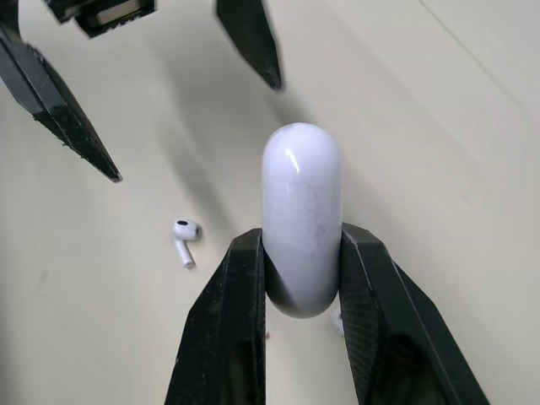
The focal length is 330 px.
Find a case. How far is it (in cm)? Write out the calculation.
Pixel: (301, 212)
Edges: (302, 123), (302, 317)
Size in the image = 317 - 123 = 194 px
True size ≈ 4.9 cm
Distance = focal length · true size / size in the image = 330 · 4.9 / 194 = 8.3 cm
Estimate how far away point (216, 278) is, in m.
0.070
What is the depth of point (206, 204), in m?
0.222
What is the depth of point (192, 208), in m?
0.222
